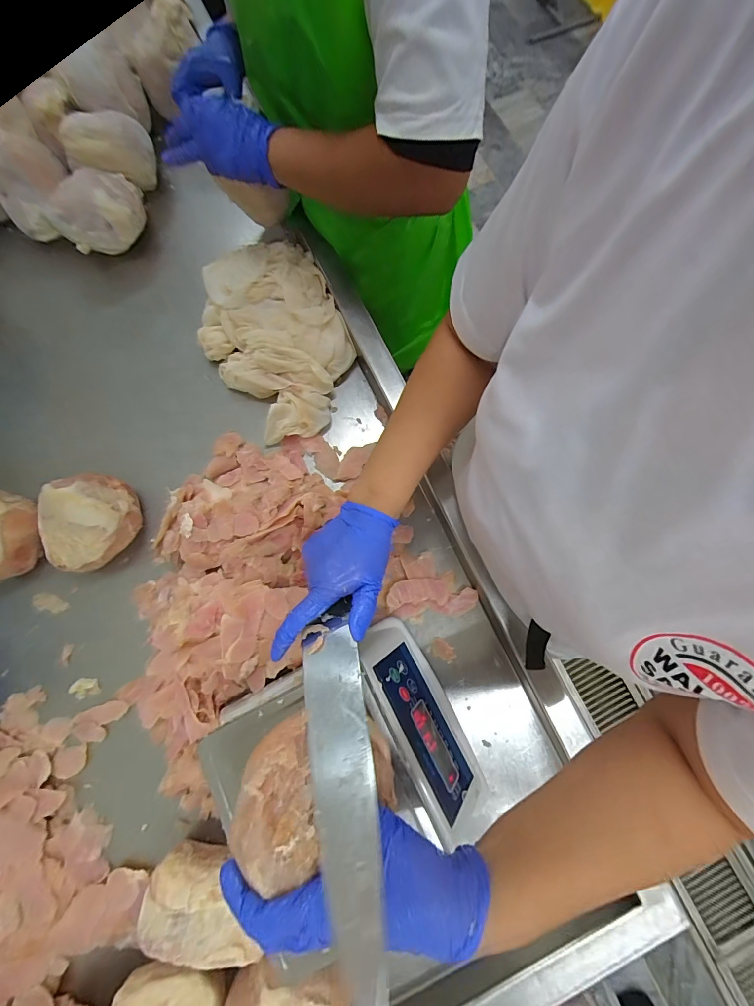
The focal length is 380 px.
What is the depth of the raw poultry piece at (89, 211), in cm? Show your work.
Edges: (44, 211), (146, 211)
Physical size ≈ 17.5 cm
Apparent size = 146 - 44 = 102 px
Distance = focal length · physical size / apparent size = 380 · 17.5 / 102 = 65.2 cm
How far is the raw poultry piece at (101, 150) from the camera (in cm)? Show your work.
Edges: (58, 130), (156, 161)
Physical size ≈ 18.5 cm
Apparent size = √((156 - 58)² + (161 - 130)²) = 103 px
Distance = focal length · physical size / apparent size = 380 · 18.5 / 103 = 68.3 cm
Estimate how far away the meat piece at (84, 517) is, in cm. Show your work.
Edges: (37, 523), (143, 523)
Physical size ≈ 14.7 cm
Apparent size = 143 - 37 = 106 px
Distance = focal length · physical size / apparent size = 380 · 14.7 / 106 = 52.7 cm
